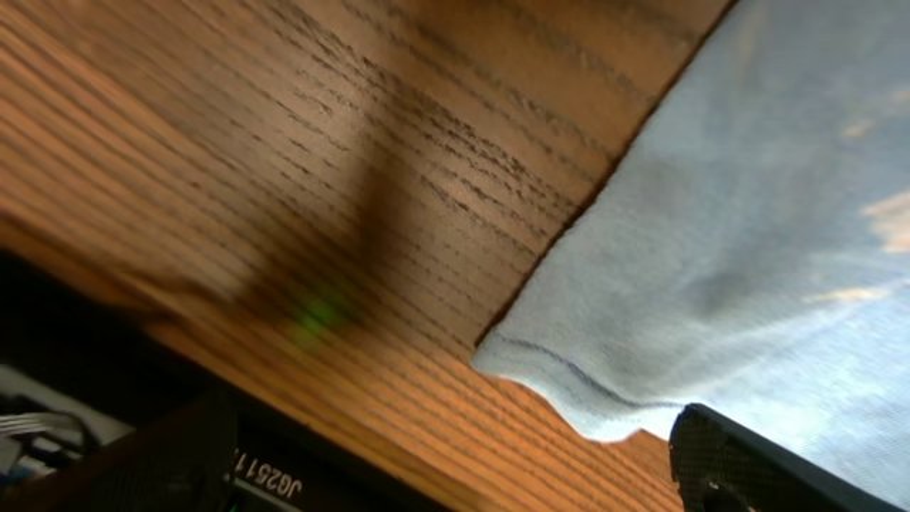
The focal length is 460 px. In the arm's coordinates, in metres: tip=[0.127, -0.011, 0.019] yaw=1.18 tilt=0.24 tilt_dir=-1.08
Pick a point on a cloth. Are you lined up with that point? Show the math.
Cloth: at (715, 296)
Spot straight below the gripper: (473, 308)
Error right in the image ~ 0.056 m
Error up in the image ~ 0.013 m
Image right, in the arm's axes = (cos(yaw), sin(yaw)) = (cos(1.18), sin(1.18)) = (0.381, 0.925)
Image up, in the arm's axes = (-sin(yaw), cos(yaw)) = (-0.925, 0.381)
Move = error right * image right + error up * image up = 0.056 * (0.381, 0.925) + 0.013 * (-0.925, 0.381) = (0.009, 0.057) m
Target = tip + move = (0.127, -0.011) + (0.009, 0.057) = (0.136, 0.046) m
Length of the move = sqrt(0.009**2 + 0.057**2) = 0.058 m
Lined up (within 0.02 m)? 0.058 >= 0.02, so no
